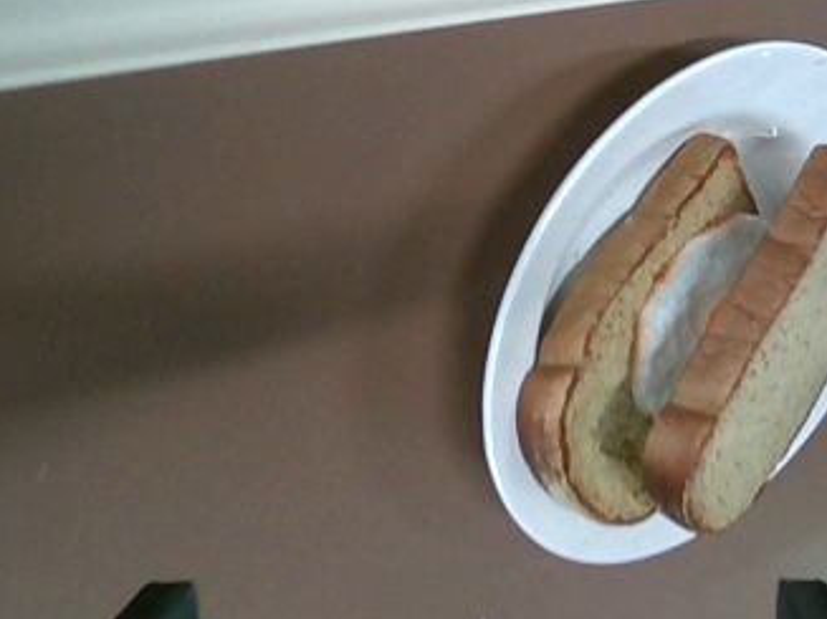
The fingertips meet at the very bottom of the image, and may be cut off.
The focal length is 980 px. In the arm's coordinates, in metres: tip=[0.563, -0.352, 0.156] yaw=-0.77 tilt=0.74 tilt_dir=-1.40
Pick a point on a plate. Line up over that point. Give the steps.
Plate: pixel (810, 120)
Going straight down, the gripper lands at: (183, 245)
Error right in the image: about 0.242 m
Error up in the image: about -0.017 m (measured parallel to the ground, though from here the point appears above the landing spot)
Image right, in the arm's axes = (cos(yaw), sin(yaw)) = (cos(-0.77), sin(-0.77)) = (0.718, -0.696)
Image up, in the arm's axes = (-sin(yaw), cos(yaw)) = (0.696, 0.718)
Move = error right * image right + error up * image up = 0.242 * (0.718, -0.696) + (-0.017) * (0.696, 0.718) = (0.162, -0.181) m
Goal = tip + move = (0.563, -0.352) + (0.162, -0.181) = (0.725, -0.533) m
Distance to move = sqrt(0.162^2 + (-0.181)^2) = 0.243 m
Already lined up (within 0.02 m)? 0.243 >= 0.02, so no
